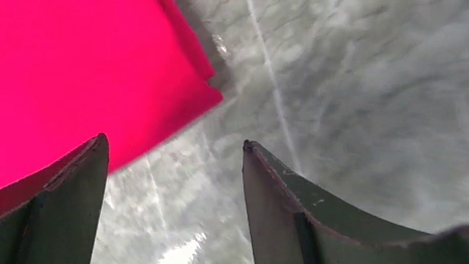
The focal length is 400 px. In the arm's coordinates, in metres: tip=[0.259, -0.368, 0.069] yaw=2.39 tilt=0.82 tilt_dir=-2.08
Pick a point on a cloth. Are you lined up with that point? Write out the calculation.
Cloth: at (28, 35)
Spot straight below the gripper: (207, 125)
Offset right in the picture ≈ -0.088 m
Offset up in the picture ≈ 0.045 m
Picture right, in the arm's axes = (cos(yaw), sin(yaw)) = (cos(2.39), sin(2.39)) = (-0.731, 0.683)
Picture up, in the arm's axes = (-sin(yaw), cos(yaw)) = (-0.683, -0.731)
Move = offset right * picture right + offset up * picture up = -0.088 * (-0.731, 0.683) + 0.045 * (-0.683, -0.731) = (0.034, -0.093) m
Goal = tip + move = (0.259, -0.368) + (0.034, -0.093) = (0.293, -0.461) m
Distance to move = sqrt(0.034^2 + (-0.093)^2) = 0.099 m
Lined up (within 0.02 m)? 0.099 >= 0.02, so no
